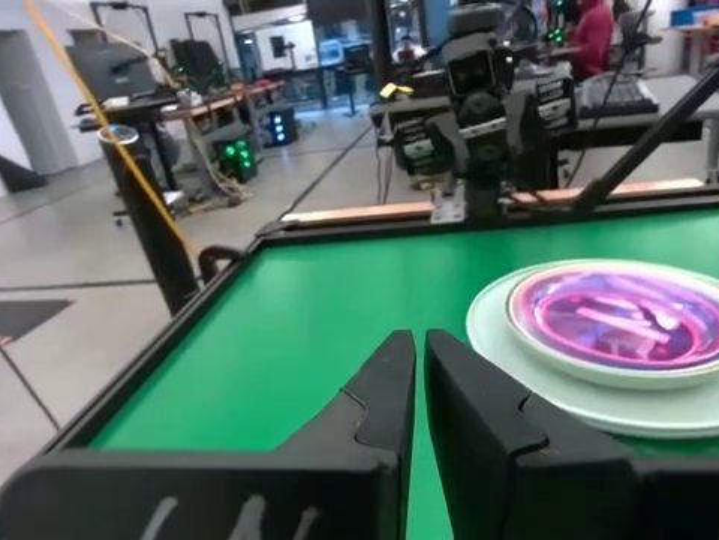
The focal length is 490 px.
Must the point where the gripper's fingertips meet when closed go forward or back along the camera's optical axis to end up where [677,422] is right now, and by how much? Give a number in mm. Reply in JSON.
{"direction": "forward", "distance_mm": 207}

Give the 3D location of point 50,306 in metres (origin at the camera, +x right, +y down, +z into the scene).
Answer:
(-1.930, 0.229, 3.054)

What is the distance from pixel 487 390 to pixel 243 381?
436 millimetres

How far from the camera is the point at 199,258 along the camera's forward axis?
0.76 m

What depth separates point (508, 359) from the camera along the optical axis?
399 mm

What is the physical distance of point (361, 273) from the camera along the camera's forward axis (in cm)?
66.3

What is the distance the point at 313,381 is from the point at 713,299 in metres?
0.36

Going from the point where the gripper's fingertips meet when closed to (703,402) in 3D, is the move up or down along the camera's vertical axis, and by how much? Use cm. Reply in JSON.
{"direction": "down", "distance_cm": 7.3}

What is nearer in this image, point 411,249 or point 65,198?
point 411,249

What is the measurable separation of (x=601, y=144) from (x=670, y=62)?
4465mm

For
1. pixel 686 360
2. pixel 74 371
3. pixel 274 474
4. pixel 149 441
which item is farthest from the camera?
pixel 74 371

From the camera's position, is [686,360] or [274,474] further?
[686,360]

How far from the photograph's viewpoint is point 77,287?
128.65 inches

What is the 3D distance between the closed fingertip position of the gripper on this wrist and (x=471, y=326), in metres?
0.35

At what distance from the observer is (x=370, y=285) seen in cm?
62.5

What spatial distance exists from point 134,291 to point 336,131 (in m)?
4.03

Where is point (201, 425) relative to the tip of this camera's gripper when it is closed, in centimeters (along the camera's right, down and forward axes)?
(-15.3, 11.7, 32.0)

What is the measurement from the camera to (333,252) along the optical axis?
0.75m

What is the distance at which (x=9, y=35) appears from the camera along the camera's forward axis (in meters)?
5.75

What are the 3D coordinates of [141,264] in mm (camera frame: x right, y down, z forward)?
(-1541, -37, 3464)

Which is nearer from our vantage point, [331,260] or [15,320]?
[331,260]

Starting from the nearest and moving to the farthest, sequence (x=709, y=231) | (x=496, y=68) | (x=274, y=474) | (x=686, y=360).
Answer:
(x=274, y=474) → (x=686, y=360) → (x=496, y=68) → (x=709, y=231)

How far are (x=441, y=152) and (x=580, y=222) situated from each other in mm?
310

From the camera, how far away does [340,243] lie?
77.6 cm

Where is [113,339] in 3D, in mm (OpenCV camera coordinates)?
(-1273, 360, 2526)

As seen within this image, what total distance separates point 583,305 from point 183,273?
1.53 meters

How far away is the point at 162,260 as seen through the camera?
1.67 m
